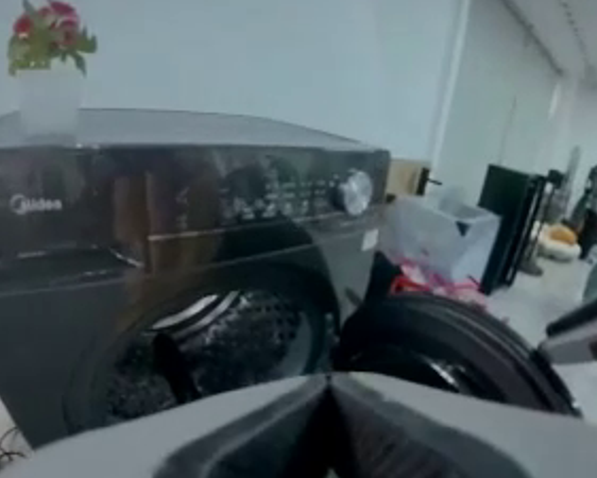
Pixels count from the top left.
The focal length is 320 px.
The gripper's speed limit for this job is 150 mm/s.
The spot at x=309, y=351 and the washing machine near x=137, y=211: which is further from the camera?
The spot at x=309, y=351.
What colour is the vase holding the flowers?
The vase is white.
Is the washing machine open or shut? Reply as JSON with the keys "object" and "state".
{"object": "washing machine", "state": "open"}
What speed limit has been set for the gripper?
The gripper's speed limit is 150 mm/s.
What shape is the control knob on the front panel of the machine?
Round, like a short cylinder
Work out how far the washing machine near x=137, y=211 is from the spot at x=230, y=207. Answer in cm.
10 centimeters.
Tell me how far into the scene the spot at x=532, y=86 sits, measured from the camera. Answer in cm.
300 centimeters.
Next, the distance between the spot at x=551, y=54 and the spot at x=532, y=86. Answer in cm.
90 centimeters.
